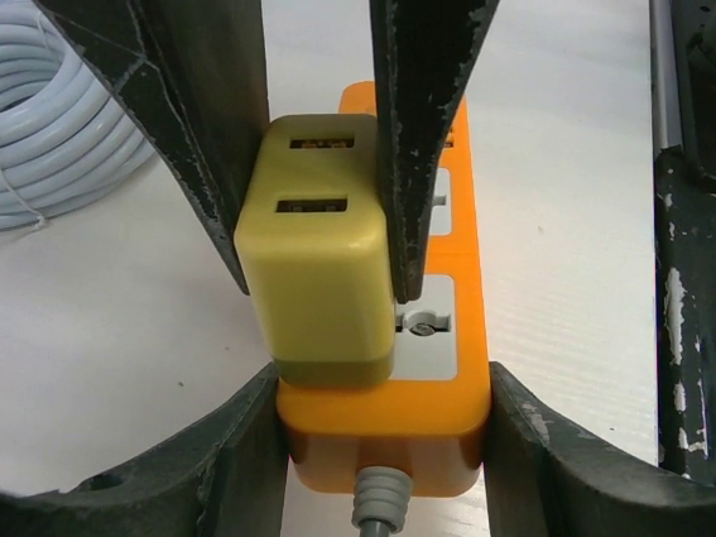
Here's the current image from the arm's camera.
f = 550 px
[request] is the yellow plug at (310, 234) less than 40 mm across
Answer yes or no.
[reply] Yes
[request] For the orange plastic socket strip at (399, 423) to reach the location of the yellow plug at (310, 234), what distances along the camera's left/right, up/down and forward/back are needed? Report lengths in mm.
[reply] Left by 15 mm; up by 36 mm; back by 25 mm
